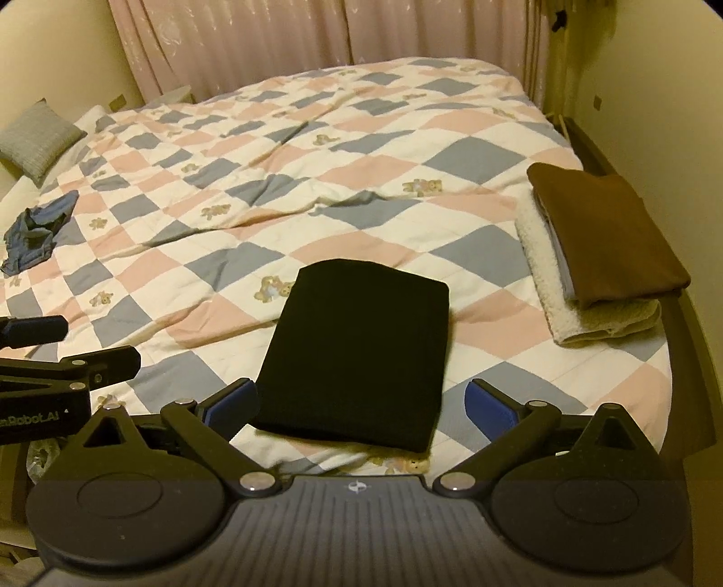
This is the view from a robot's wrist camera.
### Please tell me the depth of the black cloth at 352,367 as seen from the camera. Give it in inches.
16.2 in

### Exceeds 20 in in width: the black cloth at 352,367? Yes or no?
no

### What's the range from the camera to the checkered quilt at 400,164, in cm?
69.3 cm

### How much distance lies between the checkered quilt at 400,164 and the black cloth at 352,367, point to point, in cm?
49.1 cm

